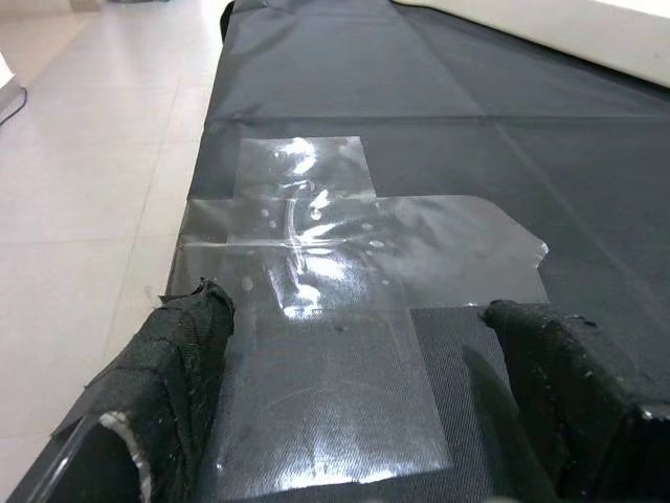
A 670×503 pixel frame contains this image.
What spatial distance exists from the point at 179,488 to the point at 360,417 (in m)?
0.047

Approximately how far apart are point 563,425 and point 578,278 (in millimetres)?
85

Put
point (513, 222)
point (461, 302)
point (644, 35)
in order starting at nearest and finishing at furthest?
point (461, 302), point (513, 222), point (644, 35)

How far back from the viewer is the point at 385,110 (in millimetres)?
234

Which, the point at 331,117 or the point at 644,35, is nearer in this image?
the point at 331,117

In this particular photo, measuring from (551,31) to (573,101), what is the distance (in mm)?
104

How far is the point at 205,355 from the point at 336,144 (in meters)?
0.143

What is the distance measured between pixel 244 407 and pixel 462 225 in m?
0.102

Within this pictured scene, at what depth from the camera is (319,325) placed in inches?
4.88

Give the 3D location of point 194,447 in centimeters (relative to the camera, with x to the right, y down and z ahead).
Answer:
(-2.6, 3.5, 7.7)

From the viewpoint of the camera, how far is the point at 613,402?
0.061 metres

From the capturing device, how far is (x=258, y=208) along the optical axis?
0.543ft

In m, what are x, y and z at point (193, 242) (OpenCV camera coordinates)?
(-0.051, -0.004, 0.149)

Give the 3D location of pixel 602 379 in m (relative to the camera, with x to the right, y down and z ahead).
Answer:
(0.040, 0.019, 0.064)

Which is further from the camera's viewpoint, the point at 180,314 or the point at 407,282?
the point at 407,282

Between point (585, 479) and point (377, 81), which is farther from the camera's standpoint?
point (377, 81)

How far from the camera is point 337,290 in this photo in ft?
0.440

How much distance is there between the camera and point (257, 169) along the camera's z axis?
7.36 inches

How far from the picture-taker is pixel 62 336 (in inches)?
34.95

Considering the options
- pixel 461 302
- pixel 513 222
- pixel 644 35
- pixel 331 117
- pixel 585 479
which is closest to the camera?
pixel 585 479

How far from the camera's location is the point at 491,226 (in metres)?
0.162

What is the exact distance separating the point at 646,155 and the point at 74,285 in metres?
1.101

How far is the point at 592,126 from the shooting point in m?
0.230
